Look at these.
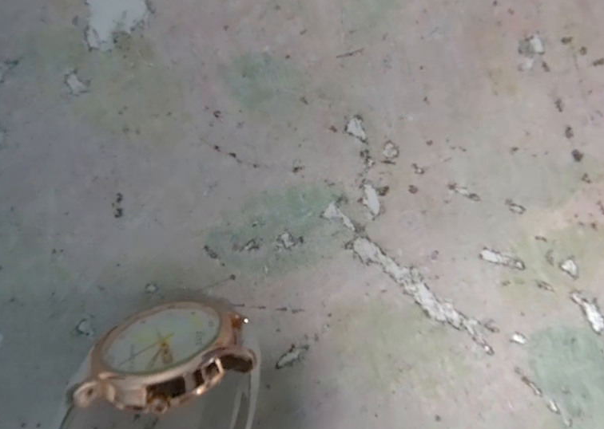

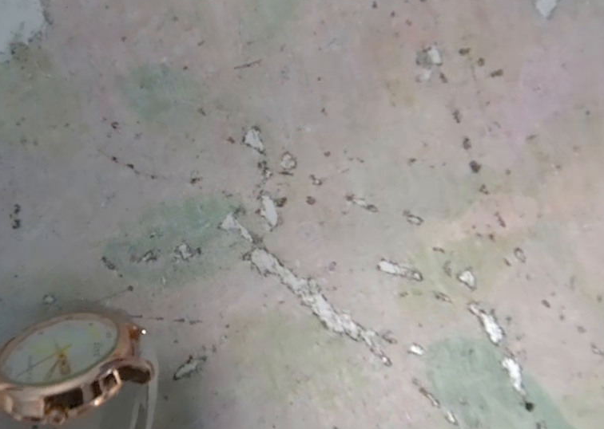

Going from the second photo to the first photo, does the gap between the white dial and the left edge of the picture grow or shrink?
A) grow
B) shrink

A

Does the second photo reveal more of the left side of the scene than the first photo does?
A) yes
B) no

B

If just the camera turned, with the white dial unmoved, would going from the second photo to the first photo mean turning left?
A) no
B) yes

B

